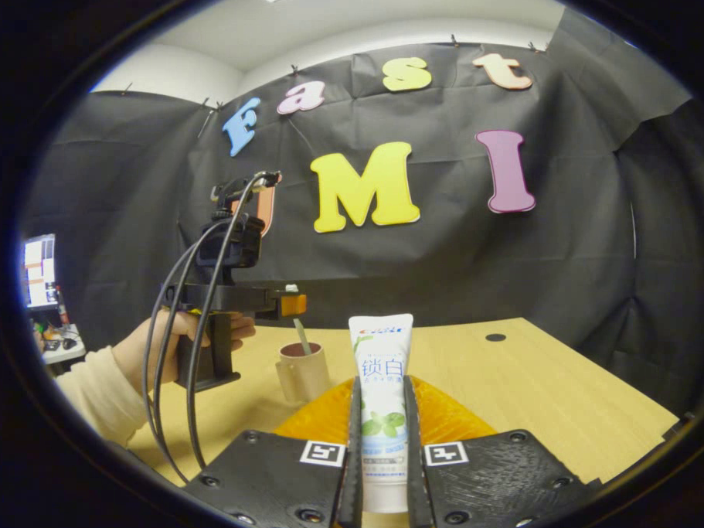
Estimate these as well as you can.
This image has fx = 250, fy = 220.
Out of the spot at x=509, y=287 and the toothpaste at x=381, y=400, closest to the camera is the toothpaste at x=381, y=400.
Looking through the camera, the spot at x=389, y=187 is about 76.0 cm away.
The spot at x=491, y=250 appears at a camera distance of 64.1 cm.
